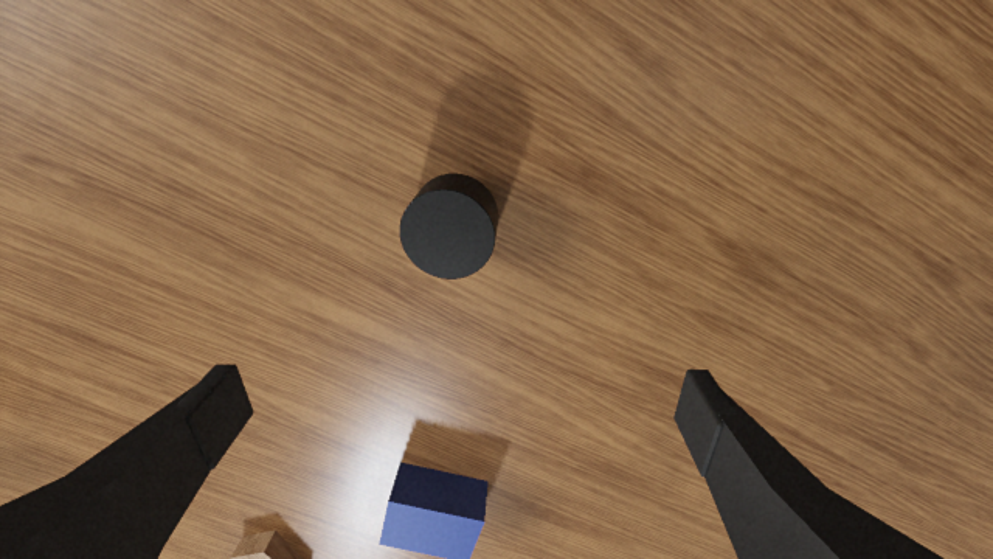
Input: Should the hand be moved left or right to match up with the cylinder? Reply in plain English.
Output: Relative to the gripper, the cylinder is on the left.
Input: How far is the block seen at (435, 513) from where the fingertips are? Reply in plain English.
Output: The distance separating the block seen at (435, 513) from the fingertips is 6.9 in.
Input: How close are the fingertips to the spot at (477, 165), distance-wise? Reply in plain English.
Output: Measured at the fingertips, my distance to the spot at (477, 165) is 4.0 in.
Input: What distance separates the cylinder from the camera? Reply in plain English.
Output: In camera coordinates, the cylinder has a depth of 6.2 in.
Input: wrist camera vertical offset from the gripper axis to the cylinder
Reply in plain English.
Output: The up/down offset of the cylinder from the tool axis, in the gripper's own frame, is 0.6 in up.
Input: How much should the hand move in the plane normal to the approach direction to point right at the spot at (517, 485)? Reply in plain English.
Output: For the TCP to aim directly at the spot at (517, 485), the required in-plane correction is 0.8 in right and 6.5 in down.
Input: you're the gripper. is the spot at (134, 291) less than 5 in from your fingertips?
Output: no
